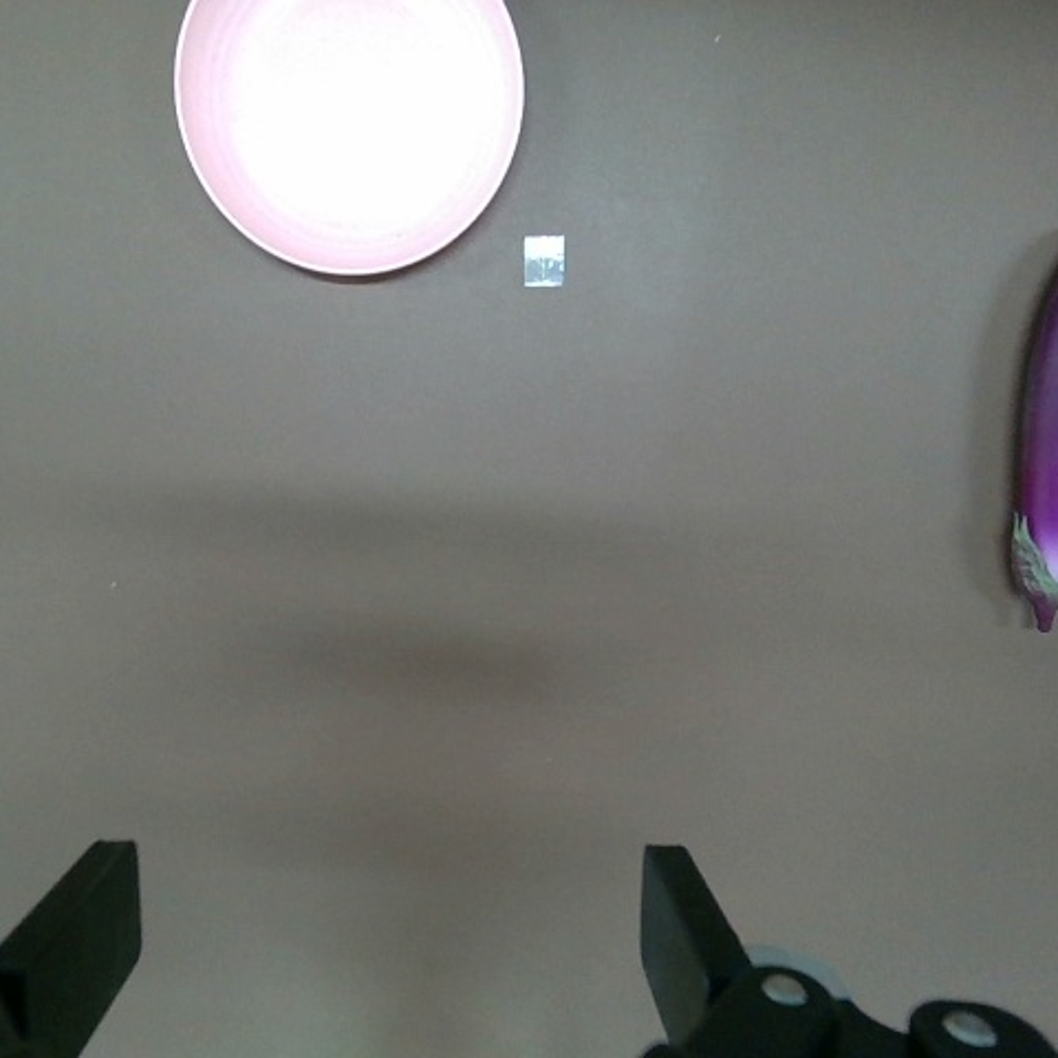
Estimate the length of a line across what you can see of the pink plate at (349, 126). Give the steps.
Actual size ≈ 19.0 cm
Edge pixels: (184, 137), (516, 137)
Size in pixels = 516 - 184 = 332 px
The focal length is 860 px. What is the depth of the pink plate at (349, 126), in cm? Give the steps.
Distance from the camera = focal length · actual size / size in pixels = 860 · 19.0 / 332 = 49.2 cm
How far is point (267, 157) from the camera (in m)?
0.504
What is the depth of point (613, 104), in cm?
50.3
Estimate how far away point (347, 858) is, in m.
0.606
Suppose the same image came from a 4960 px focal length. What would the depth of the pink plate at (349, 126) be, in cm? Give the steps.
Distance from the camera = focal length · actual size / size in pixels = 4960 · 19.0 / 332 = 283.9 cm
